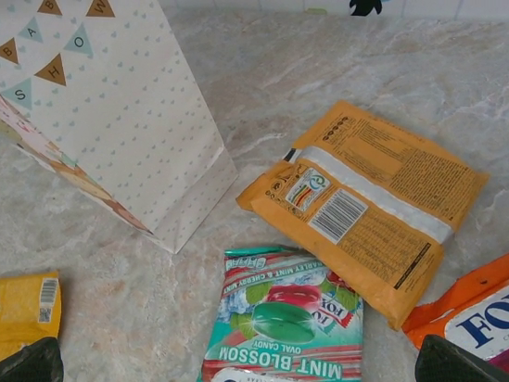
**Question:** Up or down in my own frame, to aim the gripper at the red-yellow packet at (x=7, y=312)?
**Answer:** Down.

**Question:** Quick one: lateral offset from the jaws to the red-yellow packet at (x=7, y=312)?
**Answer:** 25.0 centimeters left.

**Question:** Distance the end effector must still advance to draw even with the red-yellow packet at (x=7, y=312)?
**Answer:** 23.6 centimeters.

